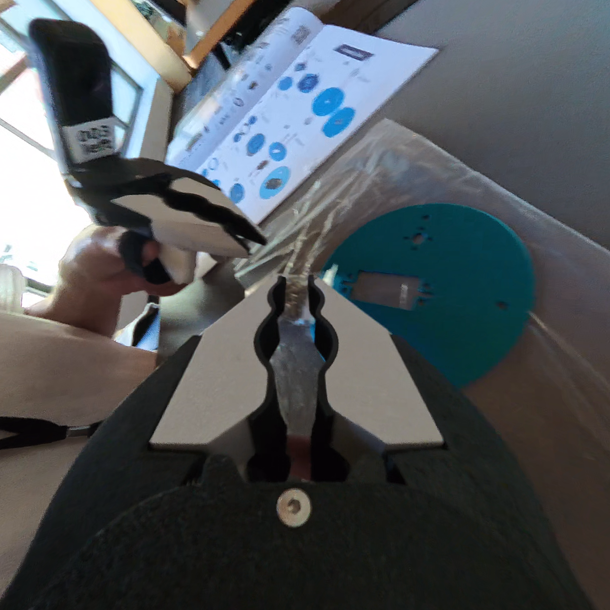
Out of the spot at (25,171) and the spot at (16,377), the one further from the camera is the spot at (25,171).
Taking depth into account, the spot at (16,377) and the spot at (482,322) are 32.5 cm apart.
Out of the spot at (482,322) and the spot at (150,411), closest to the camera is the spot at (150,411).
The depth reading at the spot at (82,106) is 19.8 cm.
